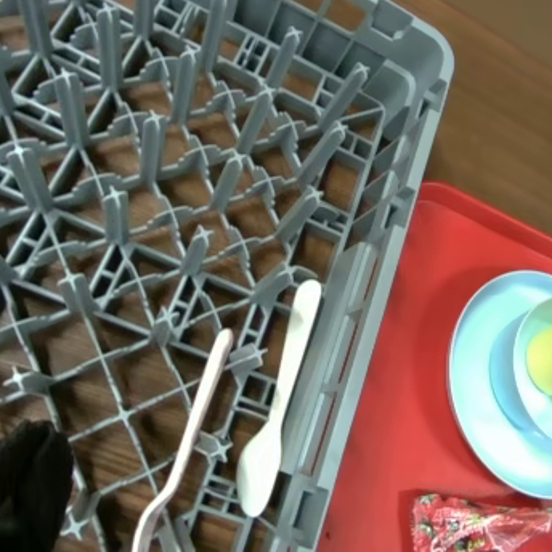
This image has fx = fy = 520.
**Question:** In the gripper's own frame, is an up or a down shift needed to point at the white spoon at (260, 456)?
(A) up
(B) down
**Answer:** (B) down

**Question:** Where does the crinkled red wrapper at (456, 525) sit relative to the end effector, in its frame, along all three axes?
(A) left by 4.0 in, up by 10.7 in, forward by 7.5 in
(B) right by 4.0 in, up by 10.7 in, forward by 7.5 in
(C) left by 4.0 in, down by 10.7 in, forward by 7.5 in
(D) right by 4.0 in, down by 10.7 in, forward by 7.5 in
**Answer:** (D) right by 4.0 in, down by 10.7 in, forward by 7.5 in

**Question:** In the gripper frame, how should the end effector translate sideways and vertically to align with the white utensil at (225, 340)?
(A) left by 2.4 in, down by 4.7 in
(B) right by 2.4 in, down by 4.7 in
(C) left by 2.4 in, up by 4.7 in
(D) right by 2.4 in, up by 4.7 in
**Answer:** (A) left by 2.4 in, down by 4.7 in

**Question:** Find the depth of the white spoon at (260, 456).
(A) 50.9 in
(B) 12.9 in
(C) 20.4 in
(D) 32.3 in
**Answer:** (B) 12.9 in

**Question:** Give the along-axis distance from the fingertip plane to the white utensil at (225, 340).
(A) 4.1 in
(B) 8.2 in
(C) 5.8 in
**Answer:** (B) 8.2 in

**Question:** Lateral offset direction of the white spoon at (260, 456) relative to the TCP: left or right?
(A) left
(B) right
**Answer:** (A) left

